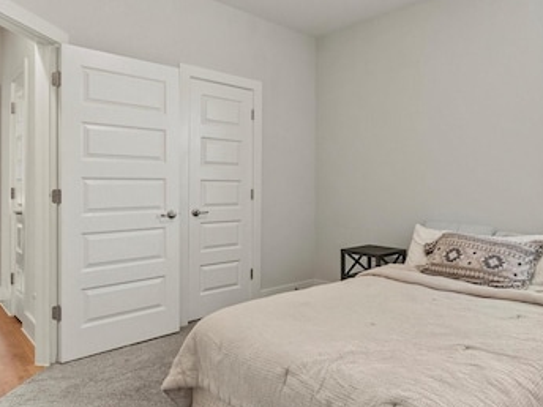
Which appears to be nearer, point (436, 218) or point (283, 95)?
point (436, 218)

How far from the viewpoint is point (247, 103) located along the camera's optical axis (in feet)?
13.6

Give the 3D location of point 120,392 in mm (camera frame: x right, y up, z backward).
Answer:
(-776, -1009, -2679)

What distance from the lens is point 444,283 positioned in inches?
99.2

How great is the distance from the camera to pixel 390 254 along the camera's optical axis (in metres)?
3.58

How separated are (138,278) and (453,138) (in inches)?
100

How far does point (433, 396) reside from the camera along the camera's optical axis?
50.4 inches

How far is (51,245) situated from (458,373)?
2.67 m

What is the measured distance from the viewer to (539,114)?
2772mm

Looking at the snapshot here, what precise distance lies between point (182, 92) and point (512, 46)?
250 centimetres

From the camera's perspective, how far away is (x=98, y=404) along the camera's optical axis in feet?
8.35

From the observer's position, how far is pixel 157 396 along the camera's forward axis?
2586 mm

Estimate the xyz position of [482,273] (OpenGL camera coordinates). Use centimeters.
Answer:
(123, -41, -249)

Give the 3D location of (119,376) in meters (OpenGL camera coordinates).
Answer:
(-0.85, -1.00, -2.89)

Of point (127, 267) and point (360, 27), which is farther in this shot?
point (360, 27)

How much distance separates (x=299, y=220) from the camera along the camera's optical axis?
15.1 ft

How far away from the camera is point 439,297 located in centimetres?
234

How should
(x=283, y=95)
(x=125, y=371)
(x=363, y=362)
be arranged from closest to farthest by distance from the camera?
(x=363, y=362) < (x=125, y=371) < (x=283, y=95)

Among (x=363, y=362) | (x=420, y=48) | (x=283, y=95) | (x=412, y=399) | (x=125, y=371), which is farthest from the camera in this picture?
(x=283, y=95)

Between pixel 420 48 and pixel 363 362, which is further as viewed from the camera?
pixel 420 48

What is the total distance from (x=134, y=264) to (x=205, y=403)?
1.46m

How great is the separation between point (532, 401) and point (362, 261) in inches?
102

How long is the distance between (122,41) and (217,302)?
216cm
